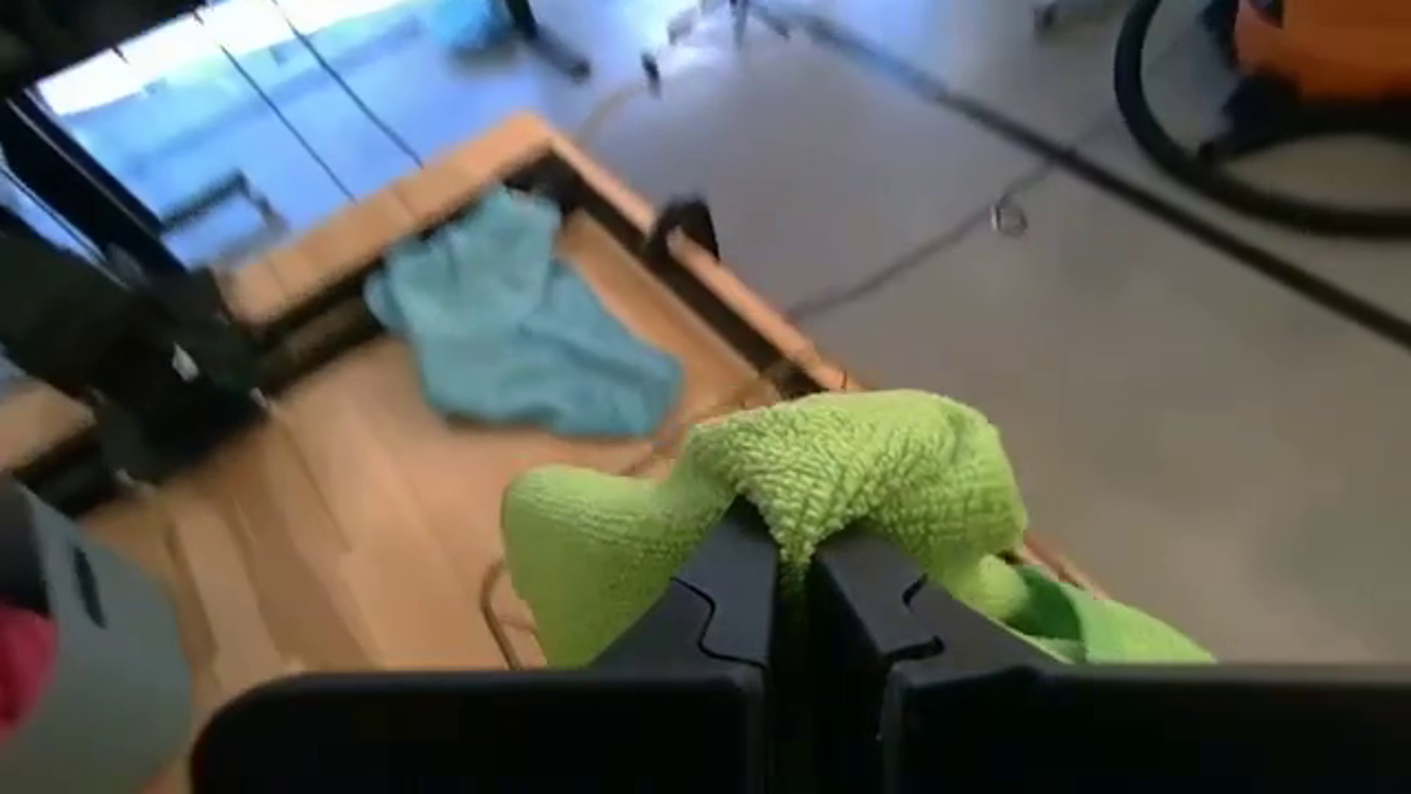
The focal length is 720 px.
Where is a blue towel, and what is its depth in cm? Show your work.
Pixel: (532, 360)
Edges: (436, 408), (589, 288)
Apparent size = sqrt((589 - 436)^2 + (408 - 288)^2) = 194 px
True size: about 15.8 cm
Distance from the camera = focal length * true size / apparent size = 720 * 15.8 / 194 = 58.6 cm
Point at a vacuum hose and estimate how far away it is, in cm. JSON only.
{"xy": [1379, 223], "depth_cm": 156.8}
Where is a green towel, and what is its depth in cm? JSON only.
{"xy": [885, 462], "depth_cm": 9.4}
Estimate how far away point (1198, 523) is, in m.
1.291
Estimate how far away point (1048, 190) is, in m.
1.799
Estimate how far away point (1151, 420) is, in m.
1.417
